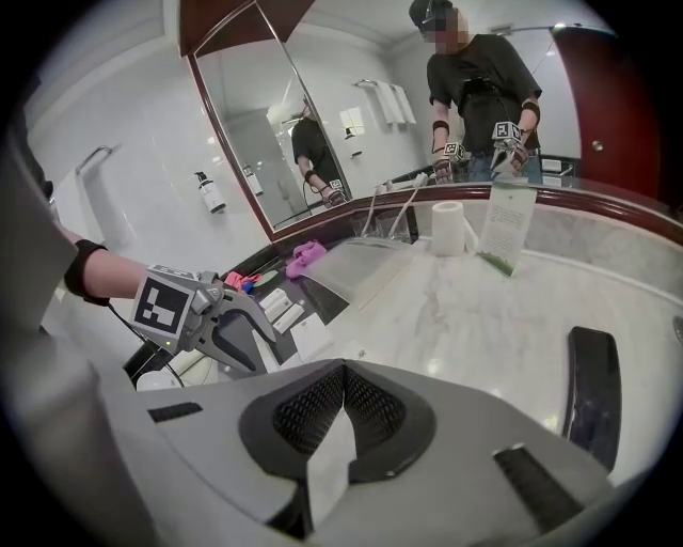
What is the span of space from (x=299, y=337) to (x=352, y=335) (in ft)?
0.324

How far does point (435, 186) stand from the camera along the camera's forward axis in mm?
304

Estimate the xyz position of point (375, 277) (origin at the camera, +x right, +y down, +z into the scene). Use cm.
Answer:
(5.8, 0.0, 30.0)

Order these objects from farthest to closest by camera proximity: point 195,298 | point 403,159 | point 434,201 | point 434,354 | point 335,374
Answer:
point 403,159 → point 434,201 → point 434,354 → point 195,298 → point 335,374

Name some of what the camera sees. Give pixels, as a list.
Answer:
- small white packet (326, 470)

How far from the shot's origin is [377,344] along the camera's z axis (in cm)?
22.2

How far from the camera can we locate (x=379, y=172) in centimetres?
98.5

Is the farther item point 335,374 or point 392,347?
point 392,347

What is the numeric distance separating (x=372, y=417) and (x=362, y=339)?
0.545 feet

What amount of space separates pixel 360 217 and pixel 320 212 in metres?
0.165

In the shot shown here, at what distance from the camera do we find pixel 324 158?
0.471 metres

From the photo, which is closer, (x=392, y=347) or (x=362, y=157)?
(x=392, y=347)

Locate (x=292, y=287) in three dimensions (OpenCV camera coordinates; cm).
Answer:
(-15.1, 3.2, 46.2)

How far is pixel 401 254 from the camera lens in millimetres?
331

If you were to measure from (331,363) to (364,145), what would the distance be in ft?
3.878

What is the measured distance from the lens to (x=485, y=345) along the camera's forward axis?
0.153m

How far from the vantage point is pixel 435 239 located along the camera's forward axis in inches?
12.43

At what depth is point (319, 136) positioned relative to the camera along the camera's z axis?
42.4cm
